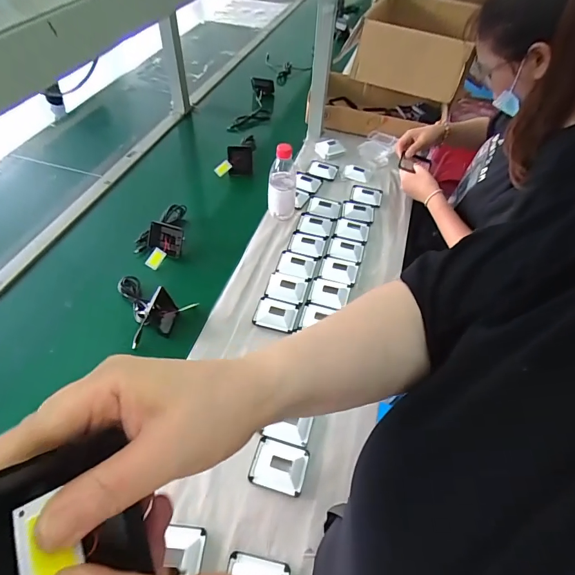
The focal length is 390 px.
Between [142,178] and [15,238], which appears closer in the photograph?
[15,238]

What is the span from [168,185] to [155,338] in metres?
0.53

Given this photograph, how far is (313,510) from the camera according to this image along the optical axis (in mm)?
549

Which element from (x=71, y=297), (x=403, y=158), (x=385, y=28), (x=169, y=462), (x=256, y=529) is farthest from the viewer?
(x=385, y=28)

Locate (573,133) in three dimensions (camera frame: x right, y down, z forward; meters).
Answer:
(0.523, -0.281, 0.706)

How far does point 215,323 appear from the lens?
746mm

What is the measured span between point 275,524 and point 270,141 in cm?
121.2

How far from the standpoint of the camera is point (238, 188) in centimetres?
116.1

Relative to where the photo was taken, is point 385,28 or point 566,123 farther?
point 385,28

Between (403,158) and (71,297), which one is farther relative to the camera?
(403,158)

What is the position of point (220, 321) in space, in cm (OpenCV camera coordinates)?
(-13.1, 6.6, 75.2)

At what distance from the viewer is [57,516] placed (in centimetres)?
14.4

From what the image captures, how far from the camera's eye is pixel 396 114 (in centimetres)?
128.3

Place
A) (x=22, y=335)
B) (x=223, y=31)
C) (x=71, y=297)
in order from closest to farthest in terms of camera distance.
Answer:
(x=22, y=335) < (x=71, y=297) < (x=223, y=31)

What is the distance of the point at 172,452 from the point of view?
0.16 m

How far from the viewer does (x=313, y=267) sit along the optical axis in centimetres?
84.2

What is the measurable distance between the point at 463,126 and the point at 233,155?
65.0cm

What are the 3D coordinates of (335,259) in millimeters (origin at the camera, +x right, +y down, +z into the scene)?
(107, -63, 862)

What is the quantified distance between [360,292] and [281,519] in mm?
461

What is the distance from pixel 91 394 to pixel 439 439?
182 millimetres

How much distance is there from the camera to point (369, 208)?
0.99 metres

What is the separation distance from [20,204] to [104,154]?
374 millimetres

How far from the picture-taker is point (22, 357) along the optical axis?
68.6cm
